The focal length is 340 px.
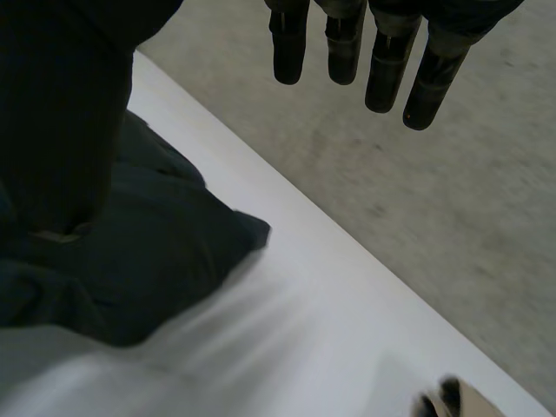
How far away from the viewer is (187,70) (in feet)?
2.81

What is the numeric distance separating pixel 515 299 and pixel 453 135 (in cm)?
29.2

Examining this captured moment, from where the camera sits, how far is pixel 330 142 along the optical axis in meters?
0.70

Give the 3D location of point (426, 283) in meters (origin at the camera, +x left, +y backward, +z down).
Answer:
(-0.279, -0.630, 0.144)

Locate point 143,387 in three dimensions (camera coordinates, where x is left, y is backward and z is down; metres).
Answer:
(0.081, -0.210, 0.113)

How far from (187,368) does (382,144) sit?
0.54m

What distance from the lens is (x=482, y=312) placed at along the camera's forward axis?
1.933 feet

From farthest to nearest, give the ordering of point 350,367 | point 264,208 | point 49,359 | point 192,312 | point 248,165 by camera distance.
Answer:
point 248,165 > point 264,208 > point 350,367 > point 192,312 > point 49,359

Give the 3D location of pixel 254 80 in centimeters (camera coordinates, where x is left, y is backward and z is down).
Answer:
(4.5, -76.6, -28.1)

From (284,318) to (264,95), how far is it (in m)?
0.55

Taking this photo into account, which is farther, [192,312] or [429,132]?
[429,132]

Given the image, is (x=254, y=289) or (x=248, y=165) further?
(x=248, y=165)

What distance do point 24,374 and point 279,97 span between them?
663mm

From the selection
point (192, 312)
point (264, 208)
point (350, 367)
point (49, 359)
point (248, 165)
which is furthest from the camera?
point (248, 165)

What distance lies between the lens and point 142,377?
215 millimetres

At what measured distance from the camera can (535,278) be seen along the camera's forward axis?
548mm

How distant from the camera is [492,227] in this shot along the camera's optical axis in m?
0.57

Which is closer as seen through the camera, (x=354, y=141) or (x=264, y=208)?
(x=264, y=208)

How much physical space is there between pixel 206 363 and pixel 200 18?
32.23 inches

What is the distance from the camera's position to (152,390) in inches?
8.35

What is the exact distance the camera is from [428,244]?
62.2 centimetres

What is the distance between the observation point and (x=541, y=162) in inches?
20.94

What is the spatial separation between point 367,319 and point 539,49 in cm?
48.8
